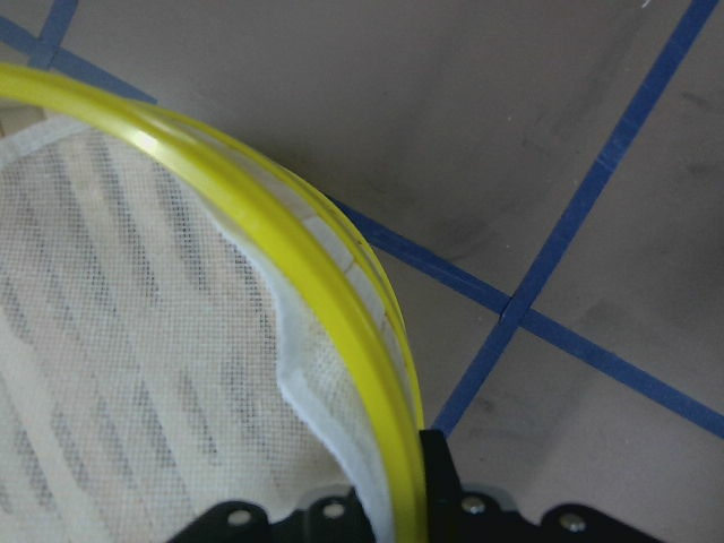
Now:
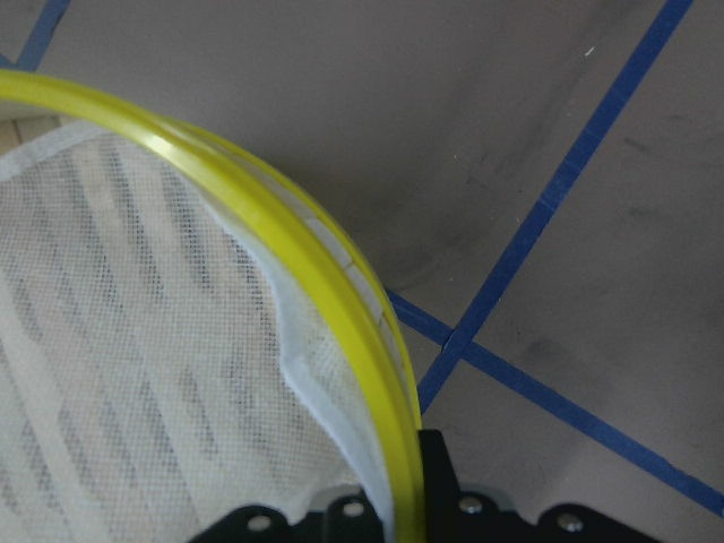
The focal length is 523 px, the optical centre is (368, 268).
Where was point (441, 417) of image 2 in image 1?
[500, 386]
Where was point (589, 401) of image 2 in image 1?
[650, 362]
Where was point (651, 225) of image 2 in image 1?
[710, 181]
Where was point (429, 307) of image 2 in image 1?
[486, 275]
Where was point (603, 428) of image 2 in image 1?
[664, 389]
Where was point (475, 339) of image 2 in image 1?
[534, 307]
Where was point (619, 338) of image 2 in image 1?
[679, 298]
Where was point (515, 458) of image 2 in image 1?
[576, 424]
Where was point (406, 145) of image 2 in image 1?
[458, 108]
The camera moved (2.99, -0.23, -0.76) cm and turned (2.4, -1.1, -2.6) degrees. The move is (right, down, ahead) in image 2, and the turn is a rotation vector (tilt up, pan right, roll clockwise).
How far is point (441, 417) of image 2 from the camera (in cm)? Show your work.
Same point in image 1: (500, 386)
Lens distortion: small
With the camera's turn undone = (500, 386) rotated by (-2.4, 1.1, 2.6) degrees = (506, 416)
Shift in x = 506 - 441 = 65 px
Pixels from centre = 506 - 368 = 138 px
Depth = (focal length * move right - pixels from centre * move ahead) / shift = (523 * 2.99 - 138 * (-0.76)) / 65 = (1563.77 - (-104.88)) / 65 = 1668.65 / 65 = 25.7 cm
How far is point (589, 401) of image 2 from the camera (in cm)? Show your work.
Same point in image 1: (650, 362)
Lens distortion: small
With the camera's turn undone = (650, 362) rotated by (-2.4, 1.1, 2.6) degrees = (661, 399)
Shift in x = 661 - 589 = 72 px
Pixels from centre = 661 - 368 = 293 px
Depth = (focal length * move right - pixels from centre * move ahead) / shift = (523 * 2.99 - 293 * (-0.76)) / 72 = (1563.77 - (-222.68)) / 72 = 1786.45 / 72 = 24.8 cm
